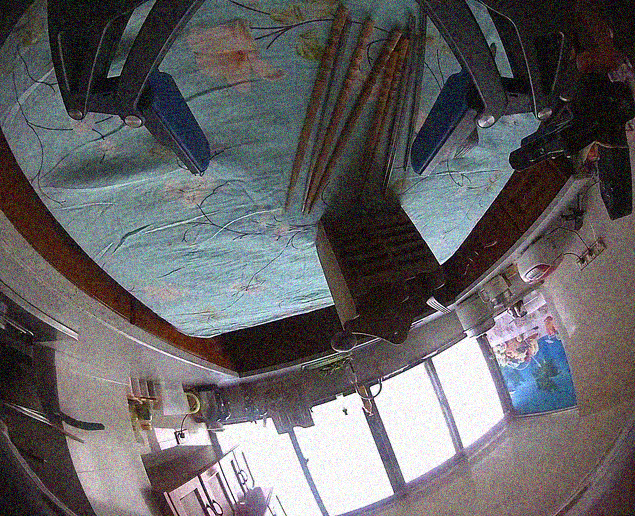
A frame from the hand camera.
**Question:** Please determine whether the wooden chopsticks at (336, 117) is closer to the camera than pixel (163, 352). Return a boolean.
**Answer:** True

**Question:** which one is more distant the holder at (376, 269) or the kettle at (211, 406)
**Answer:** The kettle.

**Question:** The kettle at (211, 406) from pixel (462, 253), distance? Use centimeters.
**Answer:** 172.7 cm.

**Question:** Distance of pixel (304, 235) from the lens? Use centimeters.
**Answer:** 35.2 cm.

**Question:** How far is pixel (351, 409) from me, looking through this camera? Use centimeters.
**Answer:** 161.1 cm.

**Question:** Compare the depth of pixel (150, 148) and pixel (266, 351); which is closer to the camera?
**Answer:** Pixel (150, 148).

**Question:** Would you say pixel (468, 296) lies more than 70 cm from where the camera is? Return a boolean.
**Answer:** True

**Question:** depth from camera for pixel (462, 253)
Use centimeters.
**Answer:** 129.0 cm.

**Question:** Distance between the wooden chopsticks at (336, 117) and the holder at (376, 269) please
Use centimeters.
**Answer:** 18.5 cm.

